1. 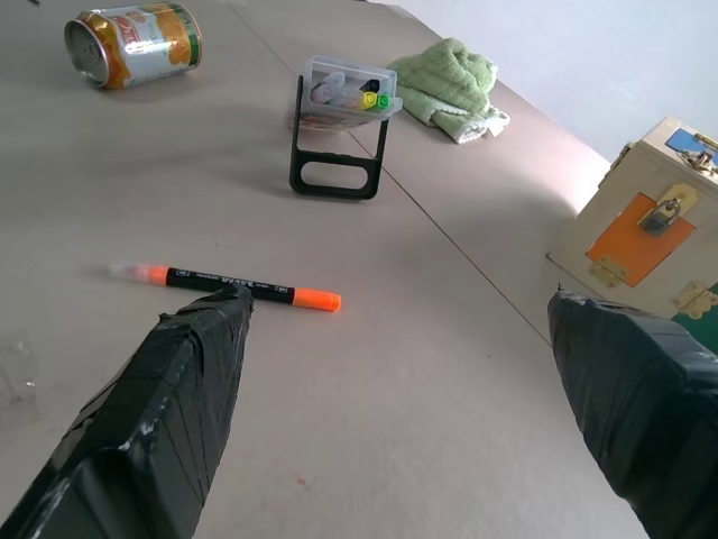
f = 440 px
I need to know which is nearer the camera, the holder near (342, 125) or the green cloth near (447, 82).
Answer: The holder, by the look of it.
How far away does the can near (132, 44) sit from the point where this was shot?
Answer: 35.9 cm or so.
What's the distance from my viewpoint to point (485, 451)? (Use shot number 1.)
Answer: Roughly 23.7 cm from the viewpoint.
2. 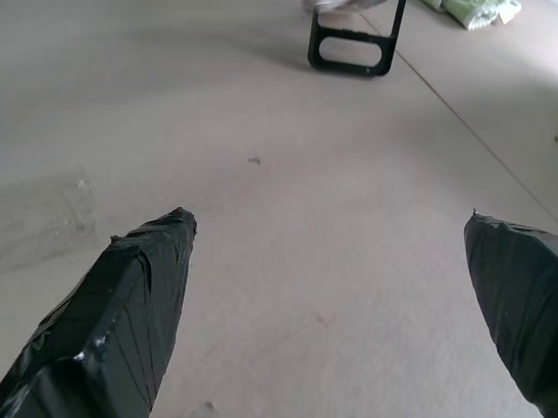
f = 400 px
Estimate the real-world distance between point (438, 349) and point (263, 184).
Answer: Roughly 12.5 cm.
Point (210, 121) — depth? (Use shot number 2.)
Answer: The camera is 25.6 cm from point (210, 121).
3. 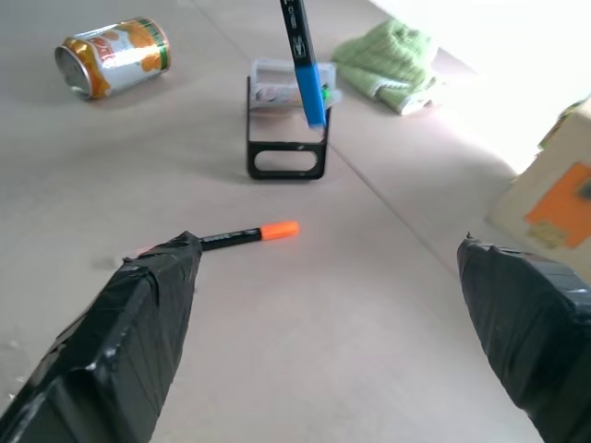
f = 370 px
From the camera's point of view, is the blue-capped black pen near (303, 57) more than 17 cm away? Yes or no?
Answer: Yes.
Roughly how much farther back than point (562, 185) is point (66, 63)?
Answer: Point (66, 63) sits 7.4 cm further back.
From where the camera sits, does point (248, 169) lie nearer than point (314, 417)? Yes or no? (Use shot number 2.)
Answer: No.
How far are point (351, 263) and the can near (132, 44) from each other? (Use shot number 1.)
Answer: It comes to 26.0 cm.
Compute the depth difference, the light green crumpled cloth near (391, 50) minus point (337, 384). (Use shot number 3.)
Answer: Close to 21.9 cm.
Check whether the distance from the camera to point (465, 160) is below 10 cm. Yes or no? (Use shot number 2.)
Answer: No.
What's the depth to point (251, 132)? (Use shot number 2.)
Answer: 25.9 cm or so.
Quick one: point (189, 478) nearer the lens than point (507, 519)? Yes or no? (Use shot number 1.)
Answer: Yes.
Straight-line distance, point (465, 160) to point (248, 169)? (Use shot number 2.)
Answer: Around 16.1 cm.
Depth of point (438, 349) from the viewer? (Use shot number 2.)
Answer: Roughly 19.4 cm.
